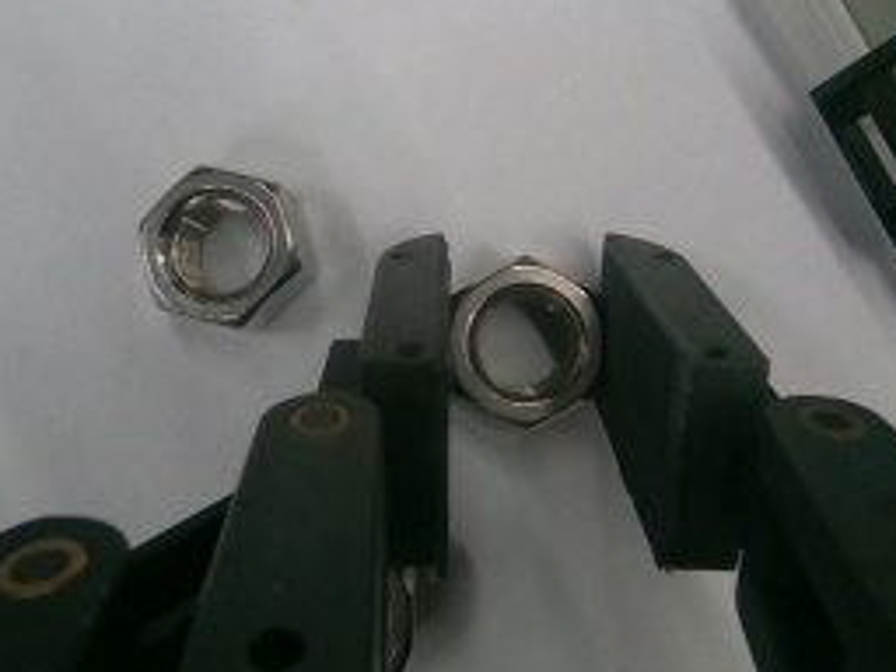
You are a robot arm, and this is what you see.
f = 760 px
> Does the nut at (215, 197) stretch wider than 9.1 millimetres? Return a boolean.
true
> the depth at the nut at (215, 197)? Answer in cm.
10.4 centimetres
